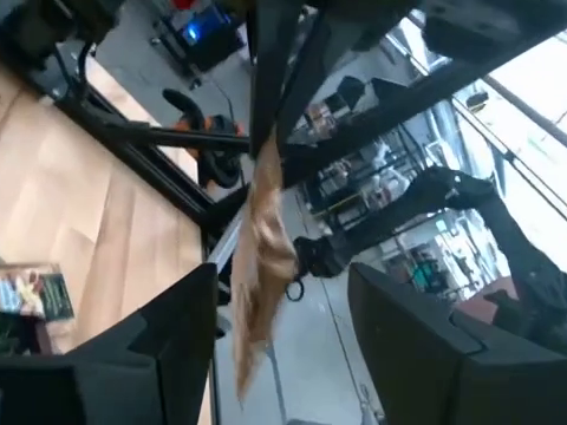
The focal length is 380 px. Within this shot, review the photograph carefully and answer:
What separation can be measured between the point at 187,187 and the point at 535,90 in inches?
155.91

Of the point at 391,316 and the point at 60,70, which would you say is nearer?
the point at 391,316

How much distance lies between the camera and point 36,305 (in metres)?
0.29

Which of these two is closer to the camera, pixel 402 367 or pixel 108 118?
pixel 402 367

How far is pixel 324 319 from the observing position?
3954mm

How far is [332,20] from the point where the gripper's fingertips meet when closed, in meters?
0.10

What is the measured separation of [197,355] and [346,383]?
3890 mm

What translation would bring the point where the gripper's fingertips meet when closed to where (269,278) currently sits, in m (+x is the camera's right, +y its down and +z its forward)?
(-0.004, -0.001, 0.001)

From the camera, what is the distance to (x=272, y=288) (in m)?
0.11

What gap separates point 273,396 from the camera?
227.4 cm

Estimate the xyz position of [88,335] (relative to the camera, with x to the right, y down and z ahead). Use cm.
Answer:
(-18.1, 11.4, 33.7)

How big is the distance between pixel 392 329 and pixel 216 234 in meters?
0.59

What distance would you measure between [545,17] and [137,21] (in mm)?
3756

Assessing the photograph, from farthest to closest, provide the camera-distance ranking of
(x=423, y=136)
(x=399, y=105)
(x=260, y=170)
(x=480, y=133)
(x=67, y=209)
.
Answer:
(x=423, y=136)
(x=480, y=133)
(x=399, y=105)
(x=67, y=209)
(x=260, y=170)

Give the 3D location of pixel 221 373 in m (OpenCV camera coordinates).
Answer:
(-0.083, 0.215, 0.501)

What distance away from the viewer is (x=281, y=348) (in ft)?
8.87

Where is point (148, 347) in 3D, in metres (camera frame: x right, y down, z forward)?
(-0.022, 0.022, 0.059)

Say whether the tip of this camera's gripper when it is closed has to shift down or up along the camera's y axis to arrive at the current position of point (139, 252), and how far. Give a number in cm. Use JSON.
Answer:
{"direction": "down", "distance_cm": 3.0}

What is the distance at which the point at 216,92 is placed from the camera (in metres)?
4.14

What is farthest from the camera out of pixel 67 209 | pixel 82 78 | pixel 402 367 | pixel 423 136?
pixel 423 136

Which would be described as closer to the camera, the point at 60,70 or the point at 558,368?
the point at 558,368

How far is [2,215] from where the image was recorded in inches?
12.38

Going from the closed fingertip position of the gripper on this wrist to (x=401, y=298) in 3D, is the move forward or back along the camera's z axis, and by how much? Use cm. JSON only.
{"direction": "back", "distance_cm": 2.7}

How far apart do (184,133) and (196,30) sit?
133.40 inches

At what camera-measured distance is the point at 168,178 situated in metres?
0.59

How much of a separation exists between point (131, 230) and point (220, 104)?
3.85m

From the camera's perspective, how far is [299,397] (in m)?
2.59
